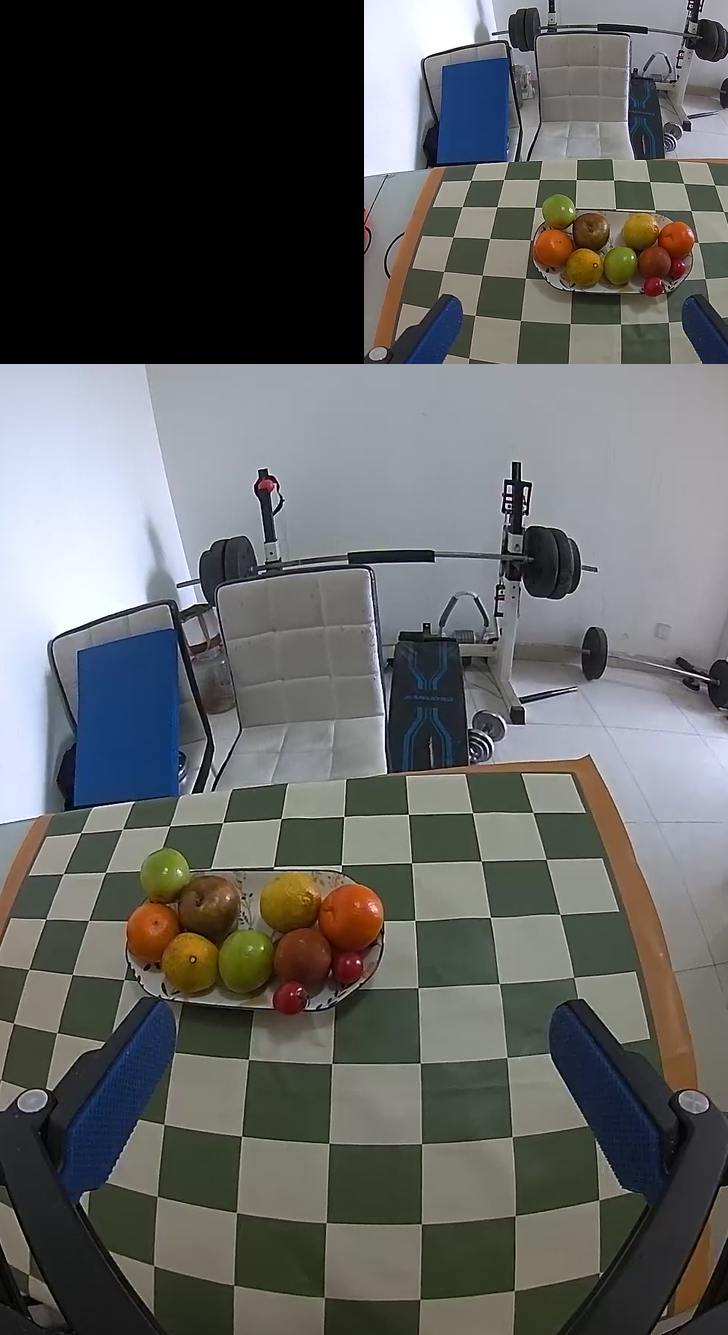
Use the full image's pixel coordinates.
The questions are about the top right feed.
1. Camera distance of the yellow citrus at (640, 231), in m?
about 0.430 meters
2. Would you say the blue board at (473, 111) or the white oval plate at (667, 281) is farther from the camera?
the blue board
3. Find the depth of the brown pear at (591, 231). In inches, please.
about 16.9 inches
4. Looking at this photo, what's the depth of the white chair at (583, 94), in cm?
about 109.8 centimeters
